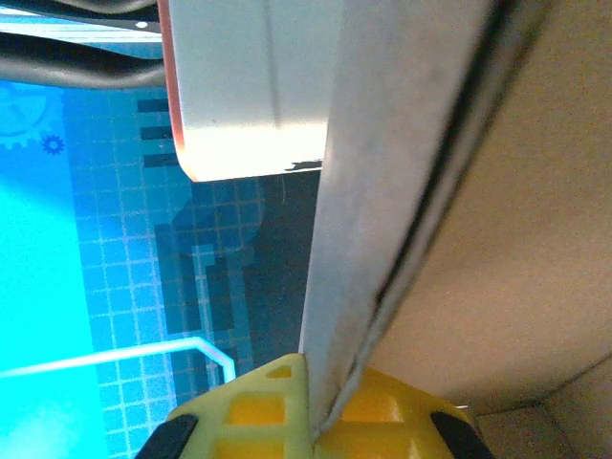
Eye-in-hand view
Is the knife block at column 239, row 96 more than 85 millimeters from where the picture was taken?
Yes.
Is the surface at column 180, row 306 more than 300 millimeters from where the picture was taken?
Yes.
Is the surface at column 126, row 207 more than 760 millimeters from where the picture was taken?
No.
